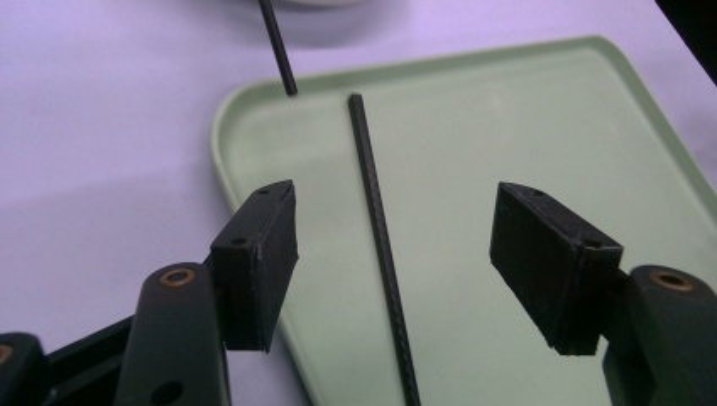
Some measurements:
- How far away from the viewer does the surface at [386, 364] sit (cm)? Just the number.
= 15.2
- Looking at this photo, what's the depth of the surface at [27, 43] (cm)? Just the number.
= 14.0
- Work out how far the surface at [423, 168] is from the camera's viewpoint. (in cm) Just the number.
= 19.7
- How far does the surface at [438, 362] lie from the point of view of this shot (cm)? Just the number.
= 16.2
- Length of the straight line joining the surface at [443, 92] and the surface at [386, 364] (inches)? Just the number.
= 6.3
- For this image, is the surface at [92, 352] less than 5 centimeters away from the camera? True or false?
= false
